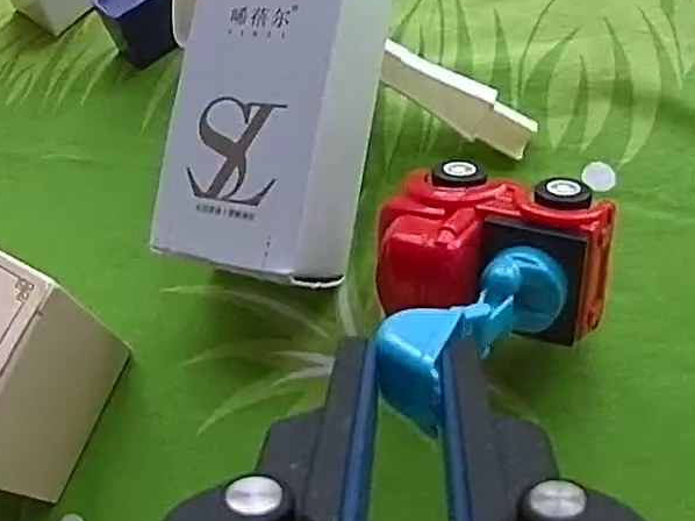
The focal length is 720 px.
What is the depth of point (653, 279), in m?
0.180
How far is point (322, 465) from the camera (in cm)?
8.1
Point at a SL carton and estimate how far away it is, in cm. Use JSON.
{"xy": [274, 109], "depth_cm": 16.5}
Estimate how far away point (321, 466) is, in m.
0.081
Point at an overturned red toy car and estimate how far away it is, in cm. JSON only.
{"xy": [494, 240], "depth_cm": 14.9}
